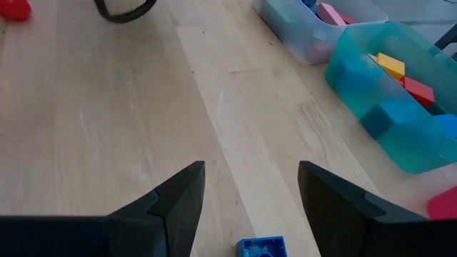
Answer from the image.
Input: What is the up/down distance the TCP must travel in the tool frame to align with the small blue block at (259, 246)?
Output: Viewed through the wrist-mounted camera, the small blue block at (259, 246) is displaced vertically from the gripper's boresight by 0.082 m down.
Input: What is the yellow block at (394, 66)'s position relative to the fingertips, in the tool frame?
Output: The gripper-frame move from the fingertips to the yellow block at (394, 66) is 0.213 m right, 0.026 m up and 0.229 m forward.
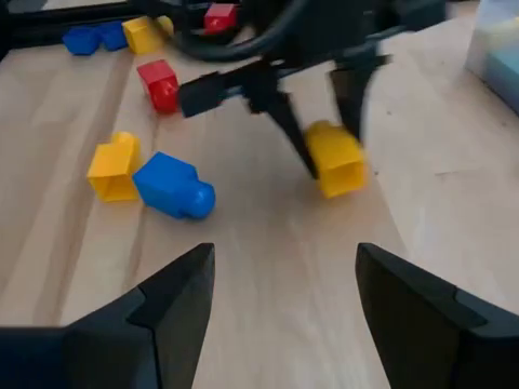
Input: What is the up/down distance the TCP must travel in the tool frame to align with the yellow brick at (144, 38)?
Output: Viewed through the wrist-mounted camera, the yellow brick at (144, 38) is displaced vertically from the gripper's boresight by 0.087 m up.
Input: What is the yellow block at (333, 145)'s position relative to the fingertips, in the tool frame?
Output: The gripper-frame move from the fingertips to the yellow block at (333, 145) is 0.047 m right, 0.001 m up and 0.153 m forward.
